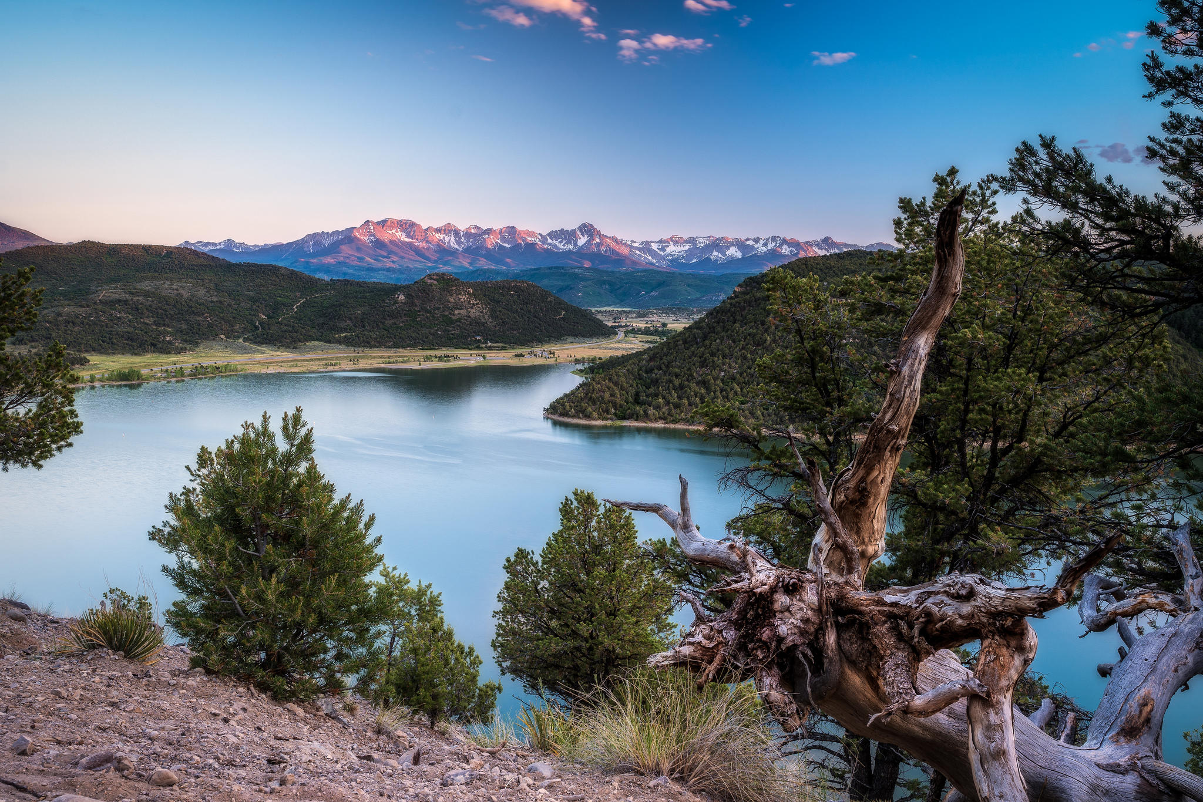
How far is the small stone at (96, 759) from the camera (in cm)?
273.0
